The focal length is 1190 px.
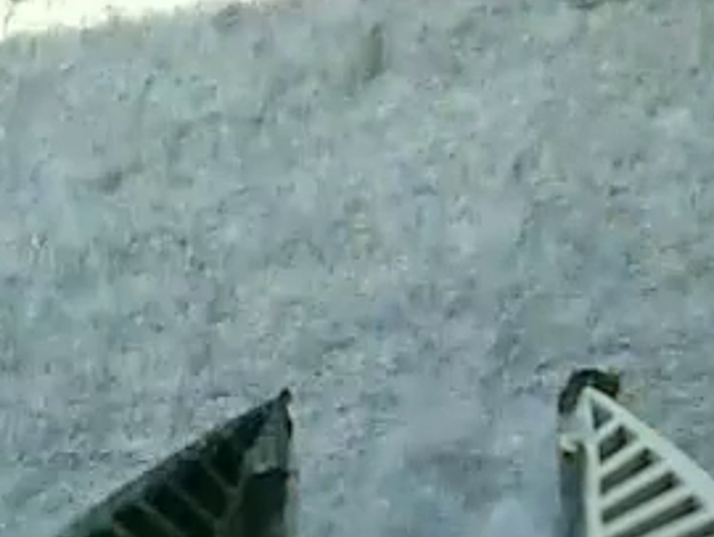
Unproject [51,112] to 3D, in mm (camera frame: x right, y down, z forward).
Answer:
(-63, -32, 245)

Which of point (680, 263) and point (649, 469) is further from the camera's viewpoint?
point (680, 263)

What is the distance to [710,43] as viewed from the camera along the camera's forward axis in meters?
0.23

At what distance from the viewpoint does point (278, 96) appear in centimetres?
23.9

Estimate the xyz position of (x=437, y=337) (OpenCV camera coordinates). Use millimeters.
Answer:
(14, 12, 214)

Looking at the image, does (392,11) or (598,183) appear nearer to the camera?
(598,183)

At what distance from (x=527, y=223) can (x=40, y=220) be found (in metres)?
0.10

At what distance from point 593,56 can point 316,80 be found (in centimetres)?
5.5

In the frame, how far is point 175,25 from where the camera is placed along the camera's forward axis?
0.820 ft

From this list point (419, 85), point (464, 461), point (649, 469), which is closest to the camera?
point (649, 469)

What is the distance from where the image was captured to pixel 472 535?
0.20 meters

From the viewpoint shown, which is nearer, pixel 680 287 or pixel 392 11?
pixel 680 287

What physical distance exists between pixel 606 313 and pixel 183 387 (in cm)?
7.7

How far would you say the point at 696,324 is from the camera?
209 millimetres

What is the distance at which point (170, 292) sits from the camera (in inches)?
8.84

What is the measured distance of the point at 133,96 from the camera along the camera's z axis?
24.4 centimetres

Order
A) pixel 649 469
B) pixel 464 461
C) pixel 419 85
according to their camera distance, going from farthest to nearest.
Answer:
pixel 419 85
pixel 464 461
pixel 649 469

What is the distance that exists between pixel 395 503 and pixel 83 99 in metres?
0.11

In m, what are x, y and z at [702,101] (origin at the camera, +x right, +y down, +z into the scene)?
(0.065, -0.031, 0.227)

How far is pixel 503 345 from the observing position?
21.2cm

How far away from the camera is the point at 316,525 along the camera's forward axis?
203 millimetres

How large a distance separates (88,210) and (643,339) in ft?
0.36
